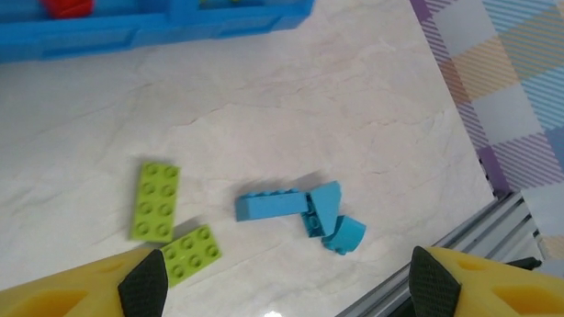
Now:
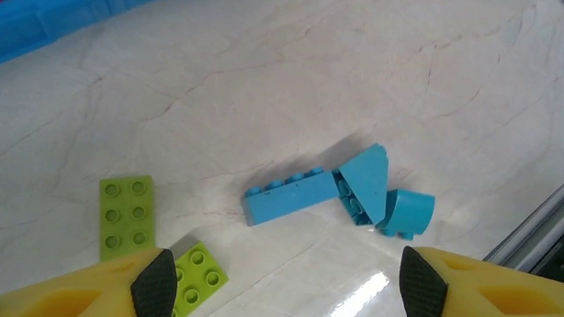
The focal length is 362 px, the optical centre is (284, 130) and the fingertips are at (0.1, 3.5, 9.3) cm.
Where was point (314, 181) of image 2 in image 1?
[293, 197]
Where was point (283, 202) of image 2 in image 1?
[270, 207]
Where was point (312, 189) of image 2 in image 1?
[292, 203]
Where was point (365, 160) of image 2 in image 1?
[327, 190]
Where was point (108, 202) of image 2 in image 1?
[147, 177]
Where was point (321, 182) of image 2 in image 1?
[298, 199]
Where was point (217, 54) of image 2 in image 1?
[235, 90]
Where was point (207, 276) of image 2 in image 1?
[209, 249]
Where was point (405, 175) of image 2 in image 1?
[346, 208]
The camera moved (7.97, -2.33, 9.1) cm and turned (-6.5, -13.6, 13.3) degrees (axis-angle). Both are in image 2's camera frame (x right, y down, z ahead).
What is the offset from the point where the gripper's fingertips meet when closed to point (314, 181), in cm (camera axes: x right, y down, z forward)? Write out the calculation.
Same point in image 1: (293, 197)
Lens distortion: small
Corrected for the turn = (293, 197) rotated by (6.5, 13.6, -13.3) degrees = (391, 143)
Parallax in x = 391 - 314 = 77 px
Pixels from centre = 391 - 284 = 107 px
Depth = (focal length * move right - pixels from centre * move ahead) / parallax = (362 * 7.97 - 107 * 9.1) / 77 = (2885.14 - 973.7) / 77 = 1911.44 / 77 = 24.8 cm
Right of the camera = (x - centre x) * depth / focal length = (314 - 284) * 24.8 / 362 = 2.1 cm
Down from the camera = (y - centre y) * depth / focal length = (181 - 130) * 24.8 / 362 = 3.5 cm
From the fingertips = (right, down, depth) - fingertips = (2.1, 3.5, 24.8) - (0.1, 3.5, 9.3) = (2.0, 0.0, 15.5) cm
Between the fingers? no
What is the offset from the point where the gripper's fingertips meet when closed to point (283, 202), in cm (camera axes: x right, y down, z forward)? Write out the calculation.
Same point in image 1: (270, 207)
Lens distortion: small
Corrected for the turn = (270, 207) rotated by (6.5, 13.6, -13.3) degrees = (369, 158)
Parallax in x = 369 - 283 = 86 px
Pixels from centre = 369 - 284 = 85 px
Depth = (focal length * move right - pixels from centre * move ahead) / parallax = (362 * 7.97 - 85 * 9.1) / 86 = (2885.14 - 773.5) / 86 = 2111.64 / 86 = 24.6 cm
Right of the camera = (x - centre x) * depth / focal length = (283 - 284) * 24.6 / 362 = -0.1 cm
Down from the camera = (y - centre y) * depth / focal length = (202 - 130) * 24.6 / 362 = 4.9 cm
From the fingertips = (right, down, depth) - fingertips = (-0.1, 4.9, 24.6) - (0.1, 3.5, 9.3) = (-0.2, 1.4, 15.3) cm
Between the fingers? no
